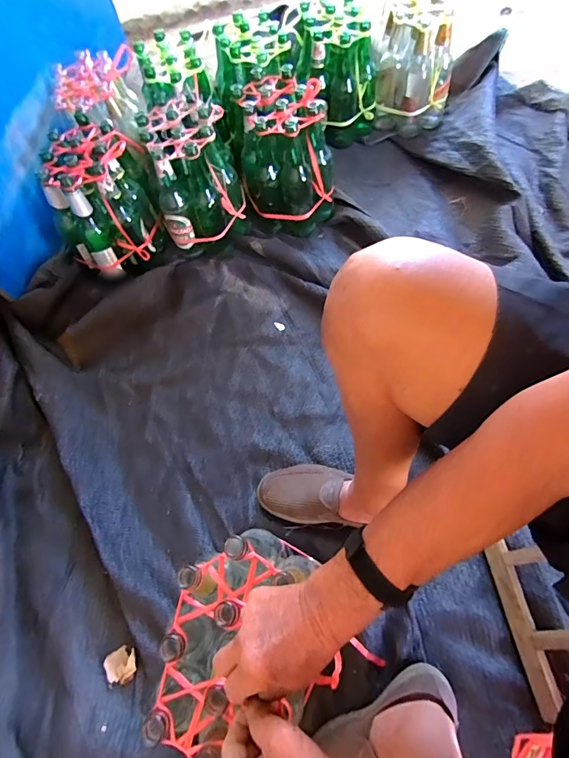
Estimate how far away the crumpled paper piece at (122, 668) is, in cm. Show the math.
Edges: (123, 645), (122, 685)
True size ~ 6.7 cm
Size in pixels = sqrt((123 - 122)**2 + (685 - 645)**2) = 40 px
Focal length ~ 390 px
Depth = focal length * true size / size in pixels = 390 * 6.7 / 40 = 65.3 cm
